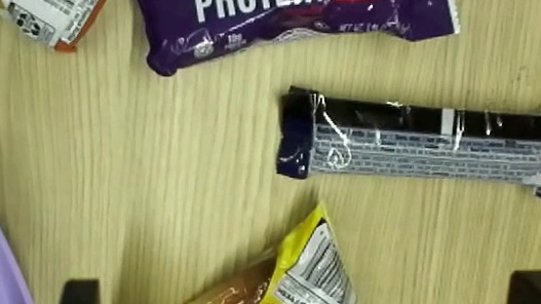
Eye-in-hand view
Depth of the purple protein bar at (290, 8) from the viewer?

roughly 0.355 m

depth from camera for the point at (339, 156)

roughly 0.392 m

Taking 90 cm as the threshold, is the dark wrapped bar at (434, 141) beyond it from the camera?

nope

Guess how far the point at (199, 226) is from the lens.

roughly 0.387 m

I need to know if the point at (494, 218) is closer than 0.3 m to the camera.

nope

